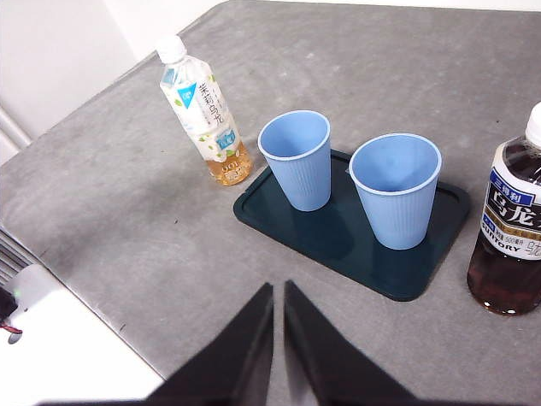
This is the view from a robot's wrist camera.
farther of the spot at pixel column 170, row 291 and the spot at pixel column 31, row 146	The spot at pixel column 31, row 146
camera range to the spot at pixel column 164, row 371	41.0 centimetres
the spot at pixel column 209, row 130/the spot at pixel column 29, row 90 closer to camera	The spot at pixel column 209, row 130
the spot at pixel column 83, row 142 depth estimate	76.1 centimetres
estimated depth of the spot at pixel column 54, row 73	135.5 centimetres
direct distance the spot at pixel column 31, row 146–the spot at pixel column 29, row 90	67.9 centimetres
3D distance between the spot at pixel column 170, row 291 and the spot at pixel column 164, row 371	9.4 centimetres
